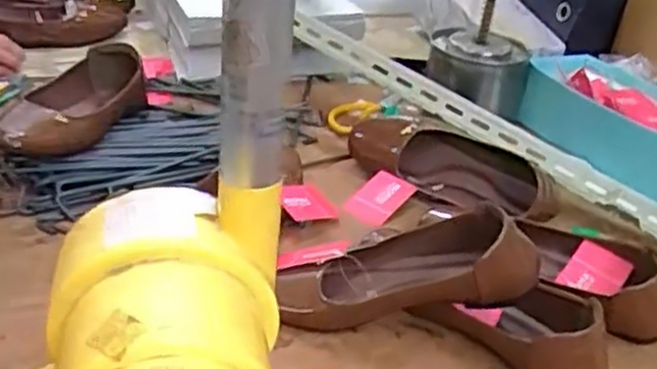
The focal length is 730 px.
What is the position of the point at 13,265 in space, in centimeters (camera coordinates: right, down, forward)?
(-29.5, 7.6, 68.4)

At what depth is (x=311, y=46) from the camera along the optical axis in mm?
1010

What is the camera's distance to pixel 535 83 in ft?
3.19

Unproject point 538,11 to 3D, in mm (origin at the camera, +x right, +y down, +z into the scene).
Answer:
(306, -252, 1056)

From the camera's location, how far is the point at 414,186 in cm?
84.1

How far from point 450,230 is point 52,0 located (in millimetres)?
814

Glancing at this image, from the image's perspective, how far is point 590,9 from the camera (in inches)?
41.45

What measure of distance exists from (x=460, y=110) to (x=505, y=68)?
123 mm

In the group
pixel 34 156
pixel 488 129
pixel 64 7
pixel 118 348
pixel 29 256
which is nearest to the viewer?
pixel 118 348

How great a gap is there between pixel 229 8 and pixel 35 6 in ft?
2.92

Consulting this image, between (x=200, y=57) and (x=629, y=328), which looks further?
(x=200, y=57)

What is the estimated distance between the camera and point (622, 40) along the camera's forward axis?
107.9 cm

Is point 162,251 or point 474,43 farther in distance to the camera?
point 474,43

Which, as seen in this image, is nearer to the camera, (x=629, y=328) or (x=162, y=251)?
(x=162, y=251)

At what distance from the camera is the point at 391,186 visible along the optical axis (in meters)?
0.83

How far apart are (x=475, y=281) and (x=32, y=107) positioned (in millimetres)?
531

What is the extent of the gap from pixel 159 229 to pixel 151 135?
502 mm

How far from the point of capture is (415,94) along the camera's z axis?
89.1 centimetres

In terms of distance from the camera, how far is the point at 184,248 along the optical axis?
0.38m

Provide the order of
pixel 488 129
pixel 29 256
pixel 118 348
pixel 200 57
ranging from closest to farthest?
pixel 118 348
pixel 29 256
pixel 488 129
pixel 200 57

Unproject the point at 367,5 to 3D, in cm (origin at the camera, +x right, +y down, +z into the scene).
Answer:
(7.1, -32.3, 131.5)

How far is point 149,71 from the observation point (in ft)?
3.42

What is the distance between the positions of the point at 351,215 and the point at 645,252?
306 mm
